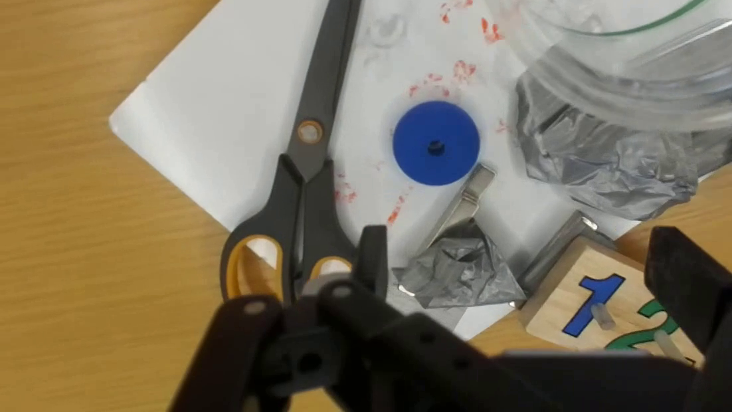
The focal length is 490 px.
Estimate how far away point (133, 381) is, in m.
0.269
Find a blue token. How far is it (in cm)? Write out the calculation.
Position in the image: (436, 167)
Endpoints: (392, 143), (479, 143)
Apparent size = 479 - 392 = 87 px
True size: about 3.7 cm
Depth = focal length * true size / apparent size = 490 * 3.7 / 87 = 20.8 cm
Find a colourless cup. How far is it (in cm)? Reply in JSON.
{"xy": [664, 67], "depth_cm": 20.2}
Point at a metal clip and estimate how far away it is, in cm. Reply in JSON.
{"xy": [465, 199], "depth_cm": 22.1}
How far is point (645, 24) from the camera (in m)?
0.201
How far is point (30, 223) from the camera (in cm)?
23.1
